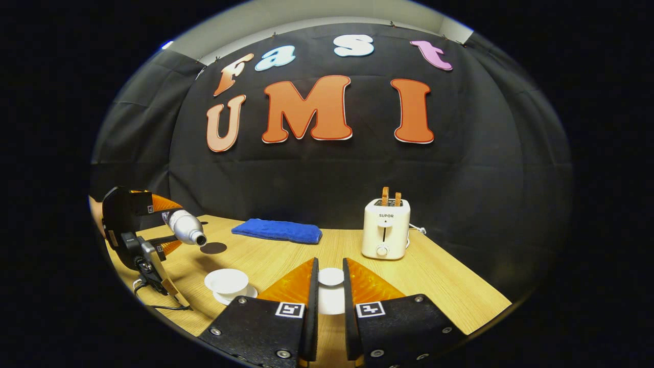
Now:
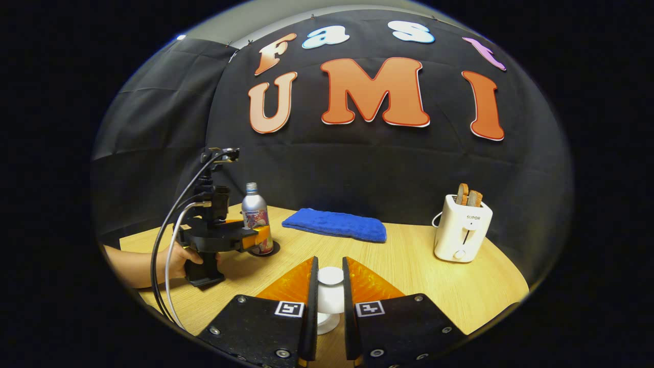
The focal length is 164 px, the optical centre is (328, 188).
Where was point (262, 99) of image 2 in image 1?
[217, 120]
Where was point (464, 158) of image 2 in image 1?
[391, 163]
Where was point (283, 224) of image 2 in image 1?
[232, 231]
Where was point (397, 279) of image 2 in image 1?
hidden
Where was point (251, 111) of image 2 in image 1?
[208, 131]
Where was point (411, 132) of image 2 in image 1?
[336, 144]
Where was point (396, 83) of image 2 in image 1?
[324, 101]
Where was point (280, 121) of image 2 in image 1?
[230, 141]
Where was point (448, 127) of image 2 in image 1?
[372, 136]
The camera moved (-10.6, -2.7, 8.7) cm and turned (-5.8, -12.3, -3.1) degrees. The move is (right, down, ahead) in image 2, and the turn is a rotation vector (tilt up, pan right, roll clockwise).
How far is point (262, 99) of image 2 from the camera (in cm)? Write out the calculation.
In image 1: (217, 120)
Lens distortion: too large to triangulate
Depth by eye ~ 64.6 cm
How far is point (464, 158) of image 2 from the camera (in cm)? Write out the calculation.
In image 1: (391, 163)
Lens distortion: too large to triangulate
Depth by eye ~ 40.7 cm
